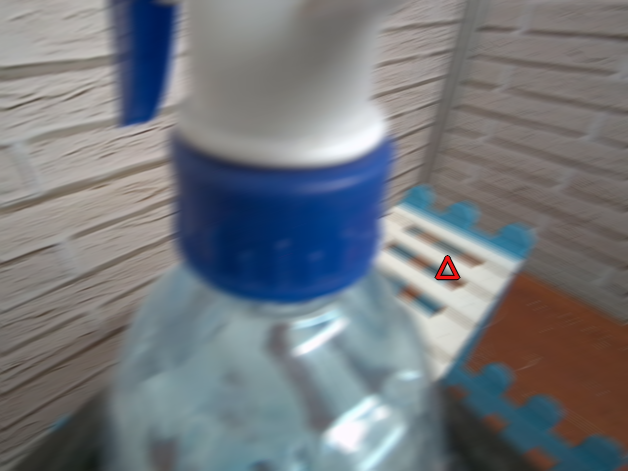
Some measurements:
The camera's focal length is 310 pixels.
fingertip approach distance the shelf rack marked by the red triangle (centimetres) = 11
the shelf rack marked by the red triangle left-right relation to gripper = right
